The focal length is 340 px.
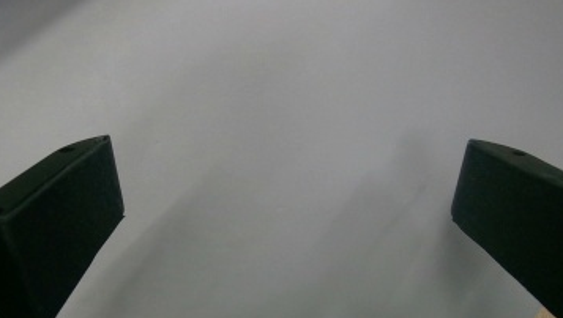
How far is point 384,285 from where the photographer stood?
106mm

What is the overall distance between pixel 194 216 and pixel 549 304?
94mm

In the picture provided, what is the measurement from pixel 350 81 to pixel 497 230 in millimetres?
74

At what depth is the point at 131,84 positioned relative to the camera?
0.450 ft

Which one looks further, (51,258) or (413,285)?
(413,285)

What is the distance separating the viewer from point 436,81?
0.432 ft

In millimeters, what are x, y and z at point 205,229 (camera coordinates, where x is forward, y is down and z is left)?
(114, 24, 26)

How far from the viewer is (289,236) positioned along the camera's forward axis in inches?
4.41

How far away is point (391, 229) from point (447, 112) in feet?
0.160

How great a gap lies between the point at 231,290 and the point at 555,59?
0.476ft

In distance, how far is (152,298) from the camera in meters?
0.106

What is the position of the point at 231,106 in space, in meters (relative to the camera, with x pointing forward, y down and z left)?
(0.131, -0.020, 0.020)

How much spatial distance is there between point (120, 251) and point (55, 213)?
0.187 feet

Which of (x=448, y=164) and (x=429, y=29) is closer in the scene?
(x=448, y=164)

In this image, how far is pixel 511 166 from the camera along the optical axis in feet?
0.246

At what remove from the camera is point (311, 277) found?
0.107m

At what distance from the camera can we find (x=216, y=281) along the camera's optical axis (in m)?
0.108

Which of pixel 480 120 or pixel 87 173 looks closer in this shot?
pixel 87 173

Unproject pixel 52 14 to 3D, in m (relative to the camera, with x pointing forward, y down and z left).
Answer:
(0.154, -0.068, 0.107)

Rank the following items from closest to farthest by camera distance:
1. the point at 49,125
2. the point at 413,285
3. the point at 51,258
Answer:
1. the point at 51,258
2. the point at 413,285
3. the point at 49,125

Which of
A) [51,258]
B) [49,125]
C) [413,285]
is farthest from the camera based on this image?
[49,125]

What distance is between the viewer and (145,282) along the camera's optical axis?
0.108m

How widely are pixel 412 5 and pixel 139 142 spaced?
125 mm
